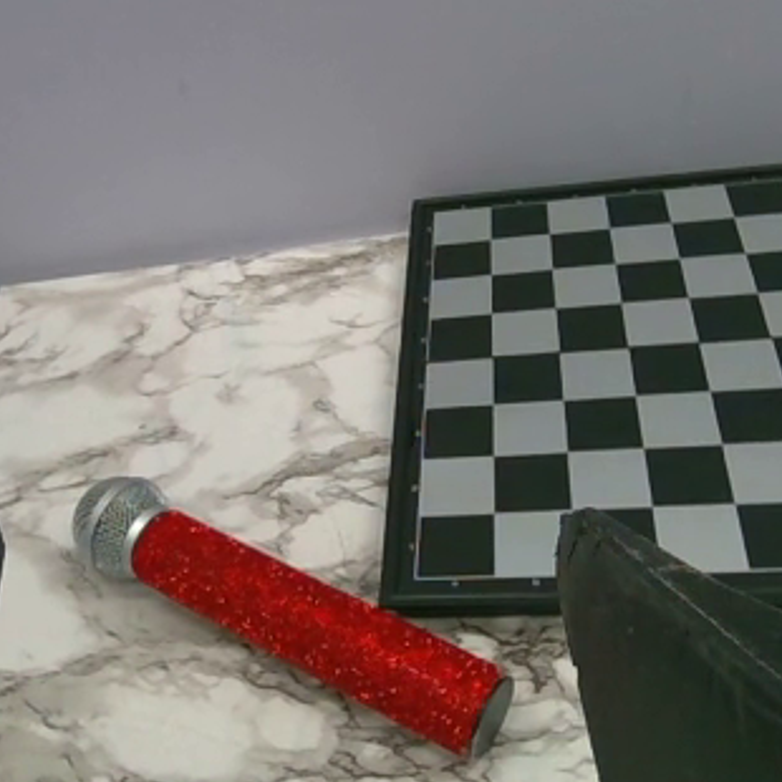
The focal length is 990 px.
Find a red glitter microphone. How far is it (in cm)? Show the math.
Pixel: (298, 619)
Edge pixels: (271, 652), (310, 576)
Size in the image = √((310 − 271)² + (652 − 576)²) = 85 px
Real size ≈ 3.7 cm
Distance from the camera = focal length × real size ÷ size in the image = 990 × 3.7 ÷ 85 = 43.1 cm
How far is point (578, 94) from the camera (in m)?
0.599
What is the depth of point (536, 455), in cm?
48.3
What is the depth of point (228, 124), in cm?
63.2
